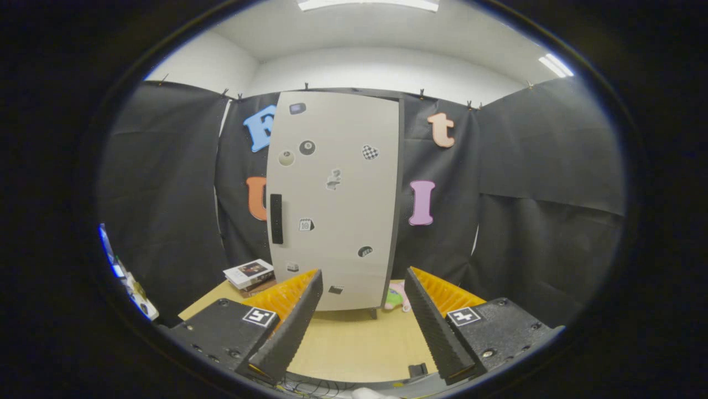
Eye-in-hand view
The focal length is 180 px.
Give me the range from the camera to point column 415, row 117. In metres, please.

1.016

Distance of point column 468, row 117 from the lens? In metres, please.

0.992

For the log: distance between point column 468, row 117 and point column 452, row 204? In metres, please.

0.757

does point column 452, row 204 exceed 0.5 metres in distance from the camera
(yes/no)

Yes

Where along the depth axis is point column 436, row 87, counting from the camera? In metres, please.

0.973

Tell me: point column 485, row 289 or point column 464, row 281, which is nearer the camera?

point column 485, row 289

